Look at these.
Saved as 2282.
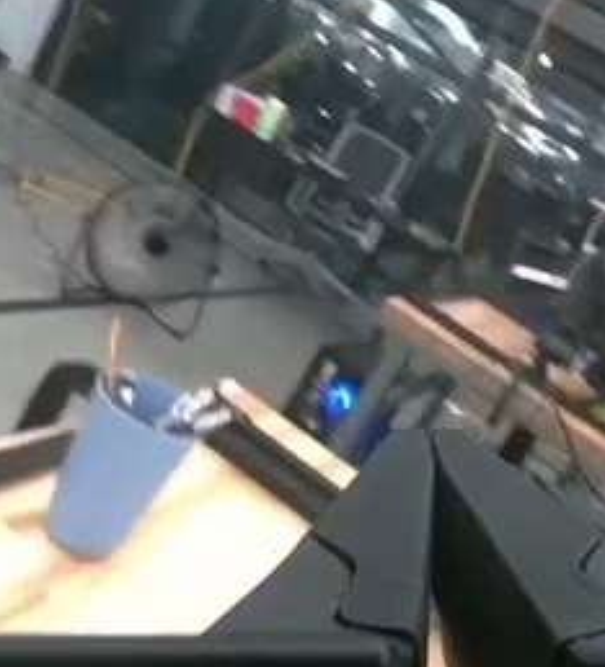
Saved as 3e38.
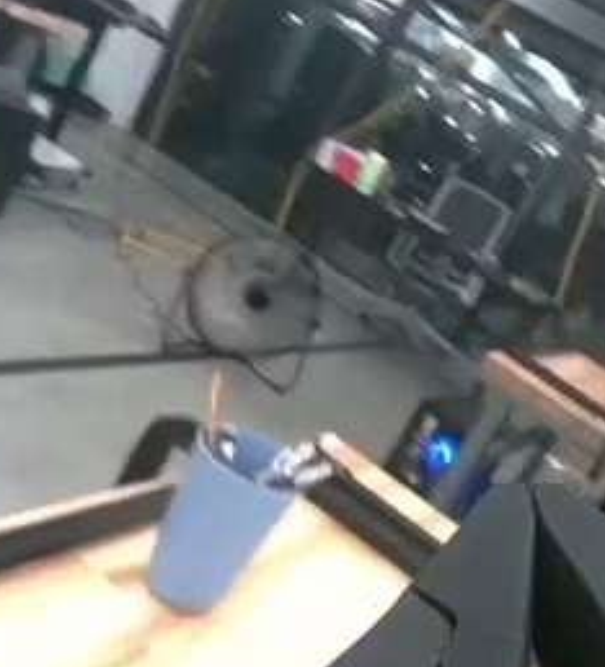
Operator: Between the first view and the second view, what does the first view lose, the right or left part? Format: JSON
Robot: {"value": "left"}
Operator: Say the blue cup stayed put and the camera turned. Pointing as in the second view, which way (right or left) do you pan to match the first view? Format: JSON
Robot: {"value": "right"}
